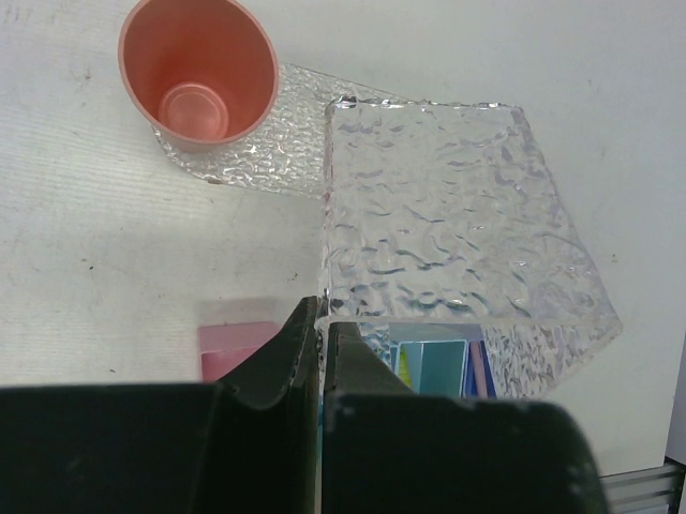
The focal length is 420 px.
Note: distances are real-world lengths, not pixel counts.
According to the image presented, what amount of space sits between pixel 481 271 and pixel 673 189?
0.657m

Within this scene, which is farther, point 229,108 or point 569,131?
point 569,131

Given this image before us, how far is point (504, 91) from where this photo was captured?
18.63 inches

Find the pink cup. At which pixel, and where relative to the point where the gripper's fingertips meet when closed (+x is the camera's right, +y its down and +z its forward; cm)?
(198, 70), offset (-10.7, -16.9, 18.2)

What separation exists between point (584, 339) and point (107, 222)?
34.9cm

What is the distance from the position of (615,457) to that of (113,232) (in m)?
0.725

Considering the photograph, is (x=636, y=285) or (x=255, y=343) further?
(x=636, y=285)

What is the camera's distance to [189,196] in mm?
367

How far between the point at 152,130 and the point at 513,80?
0.389 metres

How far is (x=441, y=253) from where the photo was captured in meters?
0.121

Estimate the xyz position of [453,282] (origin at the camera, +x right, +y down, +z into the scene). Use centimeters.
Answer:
(3.1, 0.6, 11.6)

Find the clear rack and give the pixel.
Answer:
(450, 246)

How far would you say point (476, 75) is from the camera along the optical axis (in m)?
0.457

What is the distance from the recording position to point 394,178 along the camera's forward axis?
139 millimetres

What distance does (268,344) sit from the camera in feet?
0.329

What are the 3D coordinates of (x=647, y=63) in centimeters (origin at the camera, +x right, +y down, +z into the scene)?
(40.6, -26.2, 55.0)

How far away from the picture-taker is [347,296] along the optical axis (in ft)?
0.370

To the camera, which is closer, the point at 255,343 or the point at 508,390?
the point at 508,390

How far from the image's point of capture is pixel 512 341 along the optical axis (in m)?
0.165
